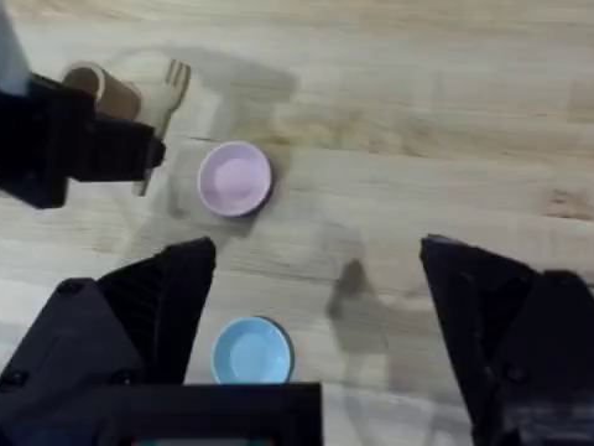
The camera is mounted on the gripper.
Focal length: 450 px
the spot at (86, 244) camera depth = 508mm
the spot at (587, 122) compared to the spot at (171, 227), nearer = The spot at (587, 122)
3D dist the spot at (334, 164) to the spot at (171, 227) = 186mm
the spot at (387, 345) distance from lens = 423mm
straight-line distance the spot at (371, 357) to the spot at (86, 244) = 330mm
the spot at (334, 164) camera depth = 459mm
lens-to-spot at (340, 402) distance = 425mm
